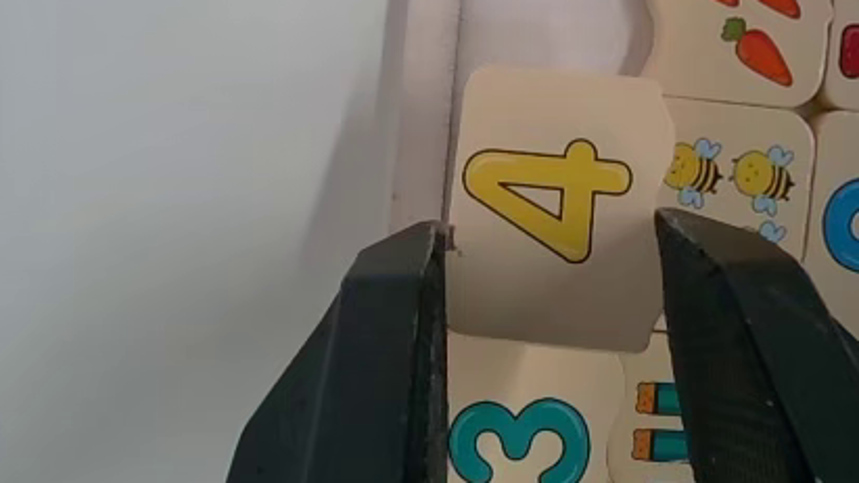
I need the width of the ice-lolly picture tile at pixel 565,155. About 2.5 centimeters.
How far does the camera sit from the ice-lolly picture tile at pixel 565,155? About 10.2 centimeters.
